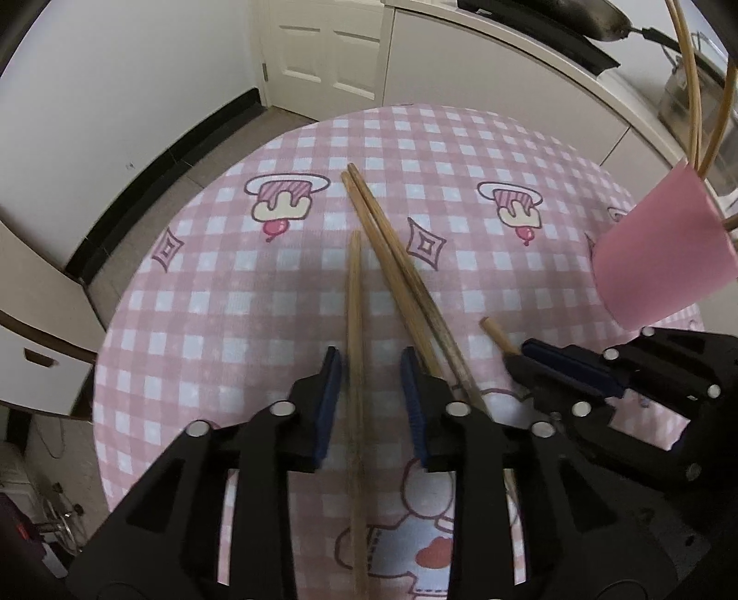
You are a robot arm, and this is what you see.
Tell me if the spot at column 197, row 235 is nearer to the camera than 35 centimeters. (Y/N)
Y
In this picture, how far from the camera is the spot at column 348, row 335?
13 centimeters
Which one is more in the foreground, the spot at column 550, row 323 or the spot at column 582, row 254?
the spot at column 550, row 323
Estimate the true distance between the spot at column 342, row 495 and the spot at column 197, row 235.
16 centimeters
Guess how far the spot at column 342, row 495 is from the lens.
10 centimeters
distance from camera to the spot at column 616, row 274?
14 centimeters
Say the depth of the spot at column 282, row 450.
6 centimeters
Compute the norm of the vector from the spot at column 282, row 450 to the spot at column 550, row 323.
15 centimeters
